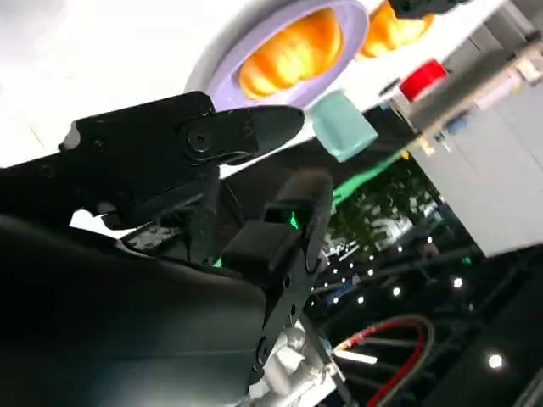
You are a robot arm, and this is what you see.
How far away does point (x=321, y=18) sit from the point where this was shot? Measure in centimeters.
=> 26.5 cm
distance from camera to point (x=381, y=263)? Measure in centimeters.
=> 531.5 cm
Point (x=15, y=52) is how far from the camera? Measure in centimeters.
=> 17.6 cm
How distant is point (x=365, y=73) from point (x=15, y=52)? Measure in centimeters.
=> 49.6 cm
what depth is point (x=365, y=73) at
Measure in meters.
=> 0.551 m
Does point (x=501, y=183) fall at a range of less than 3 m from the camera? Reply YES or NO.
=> YES
